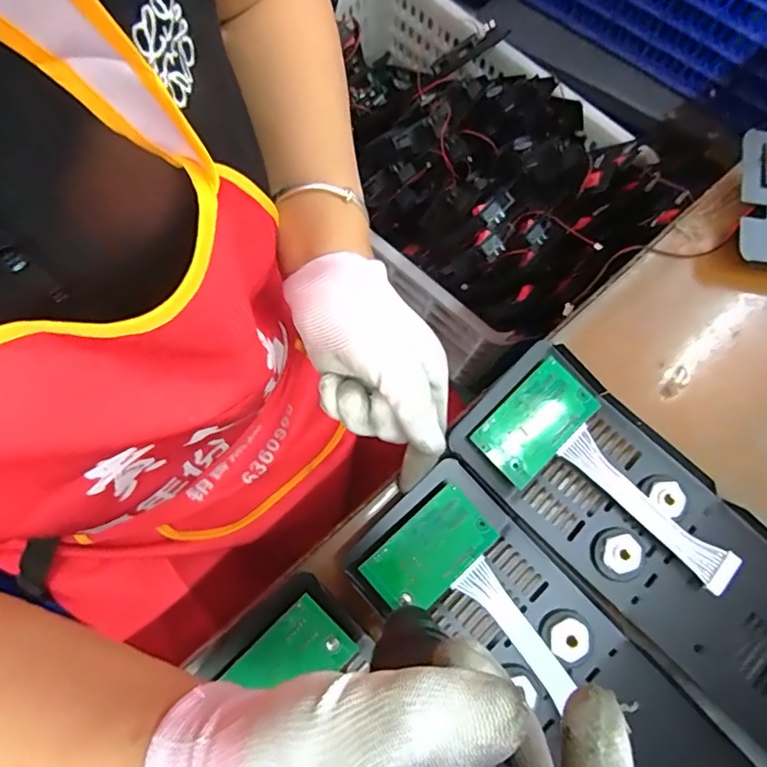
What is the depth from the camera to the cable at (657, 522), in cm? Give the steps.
Edges: (569, 438), (731, 580)
Physical span parallel to the image plane ≈ 13.0 cm
Span in pixels = √((731 - 569)² + (580 - 438)²) = 215 px
Focal length ≈ 540 px
Depth = focal length × physical span / span in pixels = 540 × 13.0 / 215 = 32.7 cm
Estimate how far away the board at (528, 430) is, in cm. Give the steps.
Edges: (578, 378), (493, 465)
Physical span parallel to the image plane ≈ 7.5 cm
Span in pixels = √((578 - 493)² + (465 - 378)²) = 122 px
Depth = focal length × physical span / span in pixels = 540 × 7.5 / 122 = 33.2 cm
